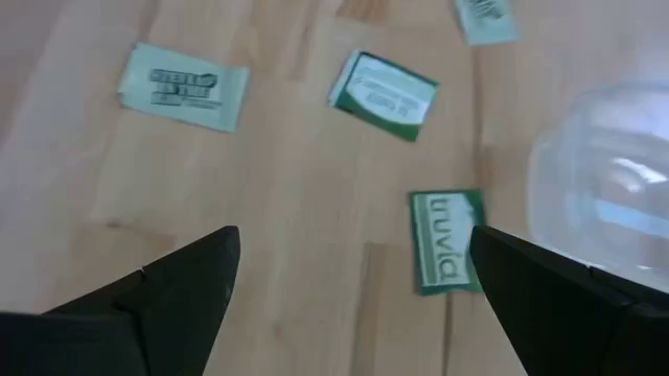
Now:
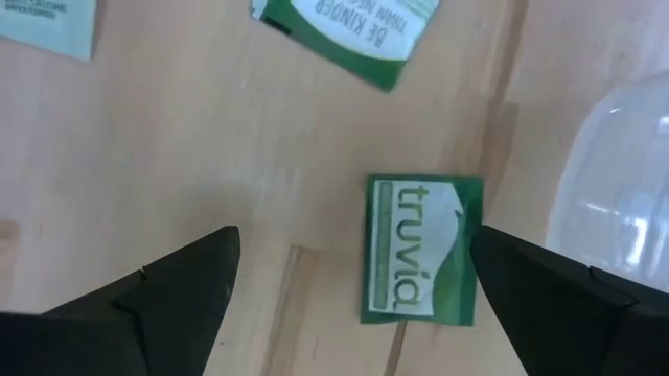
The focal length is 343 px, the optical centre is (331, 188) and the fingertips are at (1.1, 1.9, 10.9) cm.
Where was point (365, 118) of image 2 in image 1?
[402, 158]
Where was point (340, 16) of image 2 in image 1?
[381, 102]
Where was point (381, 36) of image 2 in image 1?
[405, 111]
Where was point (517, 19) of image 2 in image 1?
[479, 98]
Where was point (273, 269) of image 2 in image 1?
[355, 260]
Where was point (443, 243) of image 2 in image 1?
[465, 232]
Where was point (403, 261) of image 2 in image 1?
[442, 246]
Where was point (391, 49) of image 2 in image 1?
[412, 118]
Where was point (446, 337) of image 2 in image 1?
[482, 303]
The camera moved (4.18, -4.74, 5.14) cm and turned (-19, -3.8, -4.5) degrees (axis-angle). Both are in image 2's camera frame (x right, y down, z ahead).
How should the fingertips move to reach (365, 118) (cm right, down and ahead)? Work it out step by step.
Match in image 1: (402, 158)
Lens distortion: small
Corrected for the turn = (402, 158) rotated by (19, 3.8, 4.5) degrees = (441, 41)
Parallax in y = 41 - 118 = -77 px
Pixels from centre = 41 - 188 = -147 px
Depth = (focal length · move down - pixels from centre · move ahead) / parallax = (343 · (-4.74) - (-147) · 5.14) / (-77) = (-1625.82 - (-755.58)) / (-77) = -870.24 / (-77) = 11.3 cm
Right of the camera = (x - centre x) · depth / focal length = (365 - 331) · 11.3 / 343 = 1.1 cm
Down from the camera = (y - centre y) · depth / focal length = (118 - 188) · 11.3 / 343 = -2.3 cm
Offset = (right, down, depth) - fingertips = (1.1, -2.3, 11.3) - (1.1, 1.9, 10.9) = (0.0, -4.2, 0.4) cm
Between the fingers? no
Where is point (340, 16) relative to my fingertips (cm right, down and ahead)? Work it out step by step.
Match in image 1: (381, 102)
Lens distortion: small
Corrected for the turn = (381, 102) rotated by (19, 3.8, 4.5) degrees = (427, -31)
Parallax in x = 427 - 340 = 87 px
Pixels from centre = 427 - 331 = 96 px
Depth = (focal length · move right - pixels from centre · move ahead) / parallax = (343 · 4.18 - 96 · 5.14) / 87 = (1433.74 - 493.44) / 87 = 940.3 / 87 = 10.8 cm
Right of the camera = (x - centre x) · depth / focal length = (340 - 331) · 10.8 / 343 = 0.3 cm
Down from the camera = (y - centre y) · depth / focal length = (16 - 188) · 10.8 / 343 = -5.4 cm
Offset = (right, down, depth) - fingertips = (0.3, -5.4, 10.8) - (1.1, 1.9, 10.9) = (-0.8, -7.3, -0.1) cm
Between the fingers? no
